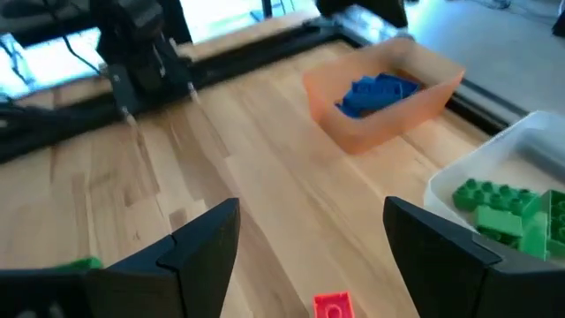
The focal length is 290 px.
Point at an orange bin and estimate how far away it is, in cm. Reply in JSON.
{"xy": [397, 57], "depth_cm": 44.9}
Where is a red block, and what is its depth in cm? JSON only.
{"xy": [332, 304], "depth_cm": 24.1}
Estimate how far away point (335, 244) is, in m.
0.297
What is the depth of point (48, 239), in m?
0.327
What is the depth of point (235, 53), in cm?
55.5
